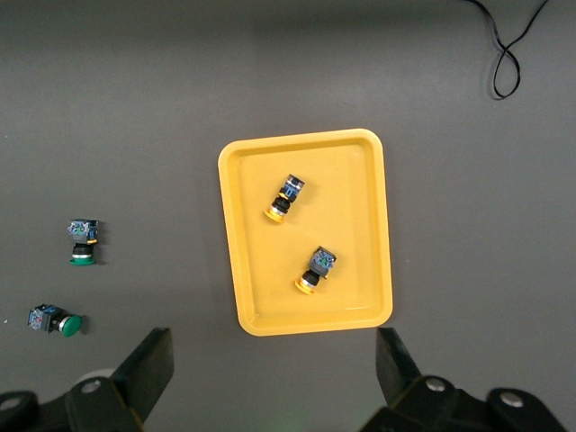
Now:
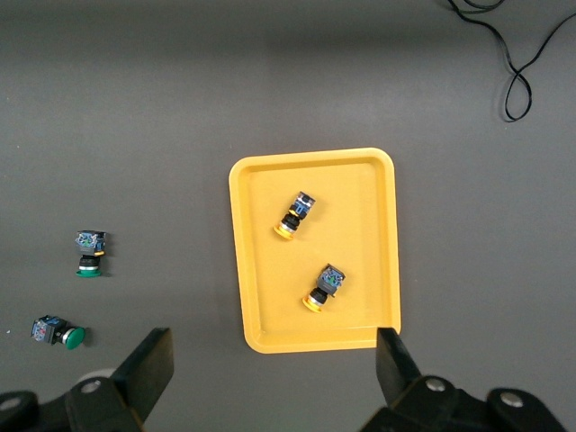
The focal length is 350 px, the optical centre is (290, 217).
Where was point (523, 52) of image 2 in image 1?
[511, 28]
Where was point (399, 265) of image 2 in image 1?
[390, 245]
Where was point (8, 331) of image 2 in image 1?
[5, 321]
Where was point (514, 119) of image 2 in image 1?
[503, 96]
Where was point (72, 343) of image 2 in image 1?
[69, 330]
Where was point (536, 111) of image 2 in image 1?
[525, 87]
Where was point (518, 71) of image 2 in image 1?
[506, 47]
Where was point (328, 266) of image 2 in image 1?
[320, 249]
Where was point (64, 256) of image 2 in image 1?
[57, 245]
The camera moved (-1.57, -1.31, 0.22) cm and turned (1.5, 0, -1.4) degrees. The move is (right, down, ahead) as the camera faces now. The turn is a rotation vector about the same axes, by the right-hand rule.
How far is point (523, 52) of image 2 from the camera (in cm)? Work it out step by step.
In image 1: (511, 28)
Lens distortion: small
Without the rotation = (511, 28) rotated by (-1.5, 0, 1.4) degrees = (512, 45)
Disparity in x = 512 - 523 = -11 px
Pixels from centre = 512 - 290 = 222 px
Depth = (focal length · move right - pixels from centre · move ahead) / disparity = (350 · (-1.57) - 222 · 0.22) / (-11) = (-549.5 - 48.84) / (-11) = -598.34 / (-11) = 54.4 cm
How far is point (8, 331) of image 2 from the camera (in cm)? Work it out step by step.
In image 1: (5, 321)
Lens distortion: small
Without the rotation = (5, 321) rotated by (-1.5, 0, 1.4) degrees = (0, 324)
Disparity in x = 0 - 8 = -8 px, too small to triangulate
Estimated depth ≈ 64.6 cm
